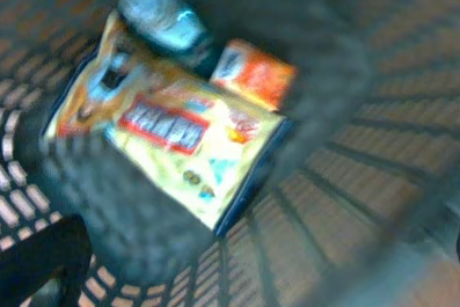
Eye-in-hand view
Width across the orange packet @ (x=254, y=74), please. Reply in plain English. My estimate is 5.2 centimetres.
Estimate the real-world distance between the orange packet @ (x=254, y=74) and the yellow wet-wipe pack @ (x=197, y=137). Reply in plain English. Somewhere around 8.5 centimetres.
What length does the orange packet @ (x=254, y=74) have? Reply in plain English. It's about 7.6 centimetres long.
